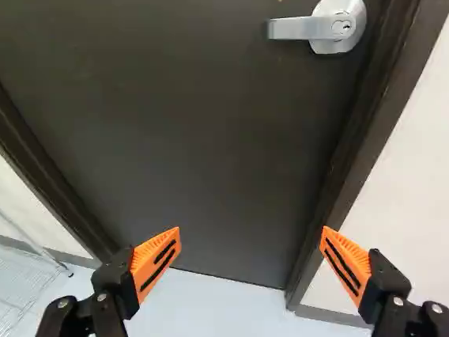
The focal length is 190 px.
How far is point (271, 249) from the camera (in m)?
0.697
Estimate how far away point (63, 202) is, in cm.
71.4
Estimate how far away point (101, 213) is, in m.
0.799
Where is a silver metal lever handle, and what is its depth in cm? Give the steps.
Location: (296, 28)
Edges: (267, 22), (366, 22)
Size in the image = 366 - 267 = 99 px
Actual size ≈ 14.1 cm
Distance = focal length · actual size / size in the image = 190 · 14.1 / 99 = 27.1 cm
